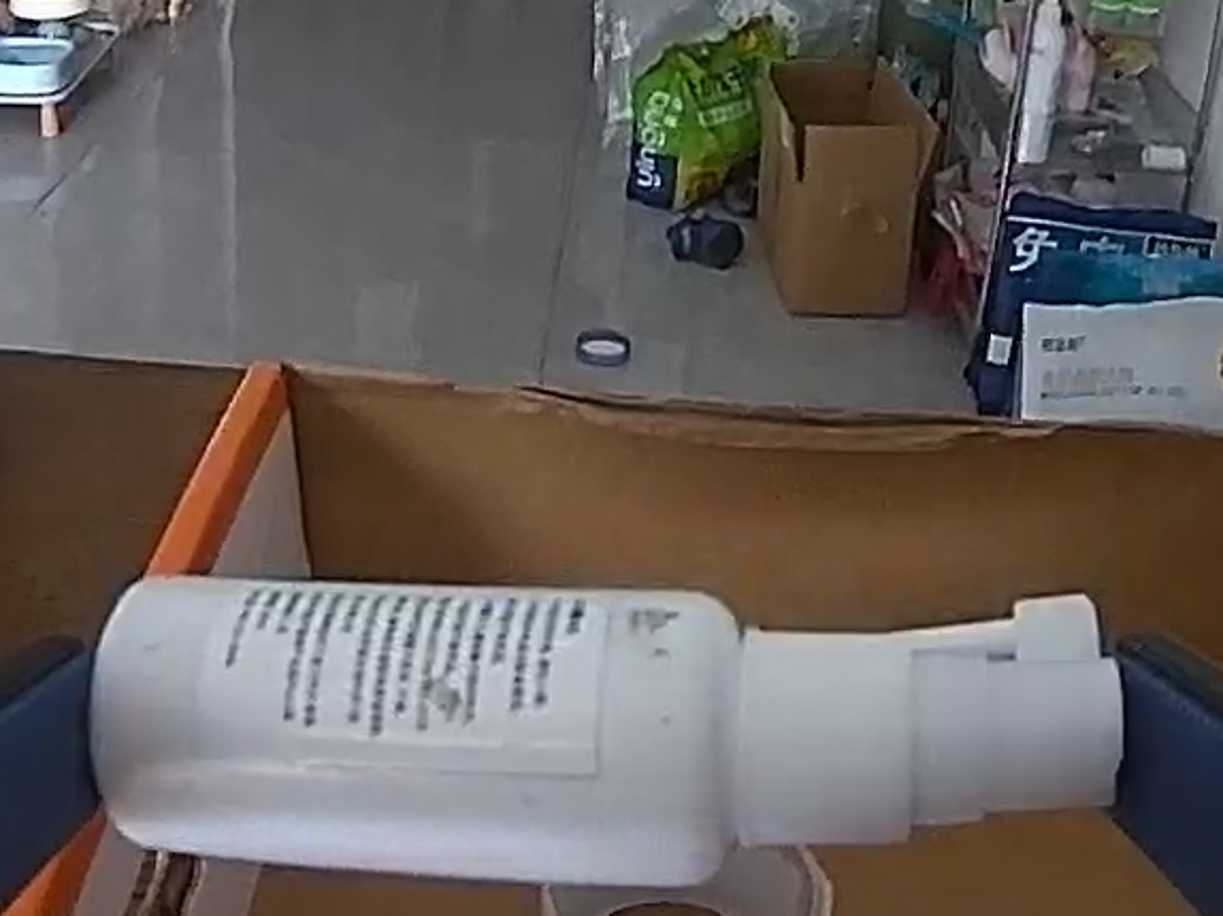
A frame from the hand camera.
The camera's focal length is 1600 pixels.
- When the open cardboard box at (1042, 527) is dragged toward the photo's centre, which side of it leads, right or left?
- Left.
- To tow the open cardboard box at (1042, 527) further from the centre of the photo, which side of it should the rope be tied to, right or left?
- Right.
